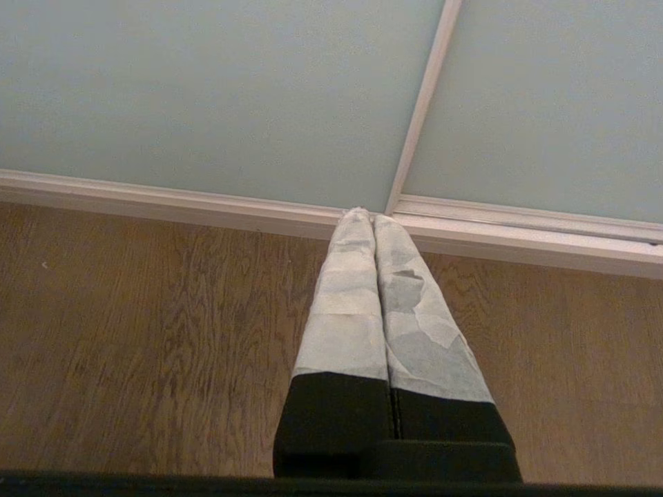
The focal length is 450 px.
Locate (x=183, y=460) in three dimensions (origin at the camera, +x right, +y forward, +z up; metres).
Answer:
(-0.205, 0.607, -0.293)

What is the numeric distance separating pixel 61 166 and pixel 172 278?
0.239m

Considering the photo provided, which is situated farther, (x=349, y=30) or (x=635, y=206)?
(x=635, y=206)

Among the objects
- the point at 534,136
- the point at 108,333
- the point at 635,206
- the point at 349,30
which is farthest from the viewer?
the point at 108,333

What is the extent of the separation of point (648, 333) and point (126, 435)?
820mm

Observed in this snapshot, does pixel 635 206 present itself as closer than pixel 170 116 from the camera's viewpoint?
No

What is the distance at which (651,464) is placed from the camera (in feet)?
2.102

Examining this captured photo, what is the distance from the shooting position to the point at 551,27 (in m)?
0.384

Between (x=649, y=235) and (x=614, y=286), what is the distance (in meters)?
0.127

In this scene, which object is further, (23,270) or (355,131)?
(23,270)

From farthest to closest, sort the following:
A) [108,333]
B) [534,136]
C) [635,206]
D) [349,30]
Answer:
[108,333], [635,206], [534,136], [349,30]

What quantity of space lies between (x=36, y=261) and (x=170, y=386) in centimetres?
31.3

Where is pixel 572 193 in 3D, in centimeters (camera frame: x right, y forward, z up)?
(31.7, 58.5, 7.2)

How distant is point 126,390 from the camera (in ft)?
2.106

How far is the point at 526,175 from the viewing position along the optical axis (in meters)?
0.562

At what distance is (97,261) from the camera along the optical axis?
72.2 cm

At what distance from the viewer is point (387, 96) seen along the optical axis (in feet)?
1.534

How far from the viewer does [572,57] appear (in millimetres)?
409

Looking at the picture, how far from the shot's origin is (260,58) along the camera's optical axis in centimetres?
44.5

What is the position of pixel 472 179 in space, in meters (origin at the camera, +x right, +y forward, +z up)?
(0.183, 0.582, 0.091)

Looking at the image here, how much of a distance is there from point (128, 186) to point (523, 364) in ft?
2.232

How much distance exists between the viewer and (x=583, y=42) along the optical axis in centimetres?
39.4

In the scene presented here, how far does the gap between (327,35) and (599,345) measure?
0.631m
